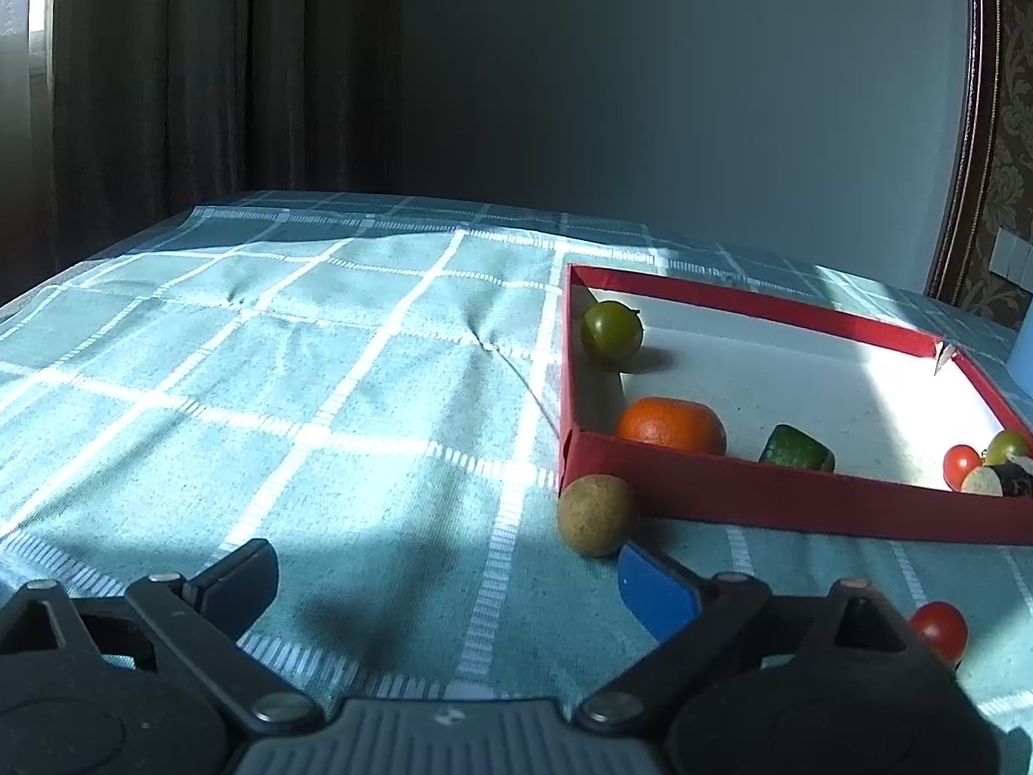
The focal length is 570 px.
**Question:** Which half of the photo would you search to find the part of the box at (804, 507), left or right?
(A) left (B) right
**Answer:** (B) right

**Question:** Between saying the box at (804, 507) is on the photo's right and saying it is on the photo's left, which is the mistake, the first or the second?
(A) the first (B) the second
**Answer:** (B) the second

